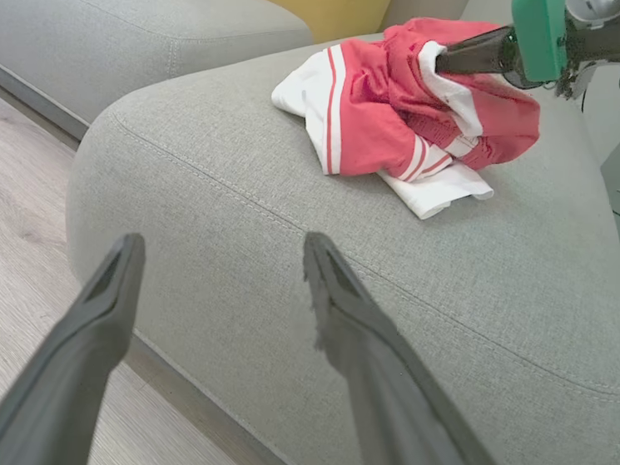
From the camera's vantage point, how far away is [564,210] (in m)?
0.442

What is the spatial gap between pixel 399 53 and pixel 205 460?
0.486 metres

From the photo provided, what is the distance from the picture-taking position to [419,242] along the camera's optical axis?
335 millimetres

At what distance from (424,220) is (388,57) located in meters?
0.143

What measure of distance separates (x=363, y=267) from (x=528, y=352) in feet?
0.397

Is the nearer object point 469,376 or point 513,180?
point 469,376

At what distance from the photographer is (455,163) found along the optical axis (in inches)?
14.81

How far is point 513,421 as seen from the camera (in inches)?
12.09

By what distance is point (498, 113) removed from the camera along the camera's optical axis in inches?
13.72

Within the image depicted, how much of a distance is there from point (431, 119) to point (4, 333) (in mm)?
578

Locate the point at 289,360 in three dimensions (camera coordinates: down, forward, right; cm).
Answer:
(10.4, 34.7, -1.9)

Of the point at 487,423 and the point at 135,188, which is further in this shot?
the point at 135,188

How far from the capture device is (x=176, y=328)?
0.400 metres

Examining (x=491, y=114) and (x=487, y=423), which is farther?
(x=491, y=114)

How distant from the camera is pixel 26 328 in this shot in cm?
51.4

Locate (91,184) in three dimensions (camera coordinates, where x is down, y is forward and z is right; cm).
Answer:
(-4.9, 39.0, -22.6)

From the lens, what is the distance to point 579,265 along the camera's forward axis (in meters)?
0.371

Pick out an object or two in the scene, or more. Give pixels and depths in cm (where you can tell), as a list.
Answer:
- red clothing [395,118]: 34.8 cm
- grey-green seat [370,284]
